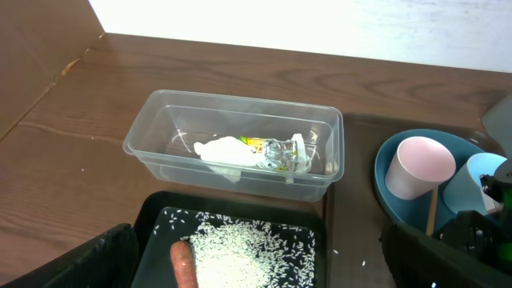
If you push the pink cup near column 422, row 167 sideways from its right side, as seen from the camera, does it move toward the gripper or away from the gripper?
toward the gripper

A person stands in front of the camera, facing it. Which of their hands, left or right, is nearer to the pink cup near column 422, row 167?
left

